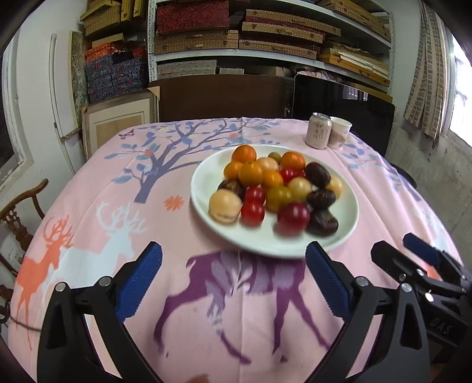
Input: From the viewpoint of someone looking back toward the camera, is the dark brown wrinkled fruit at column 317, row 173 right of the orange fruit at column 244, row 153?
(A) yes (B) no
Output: (B)
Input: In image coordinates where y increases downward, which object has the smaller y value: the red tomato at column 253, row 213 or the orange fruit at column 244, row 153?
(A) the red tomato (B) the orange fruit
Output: (B)
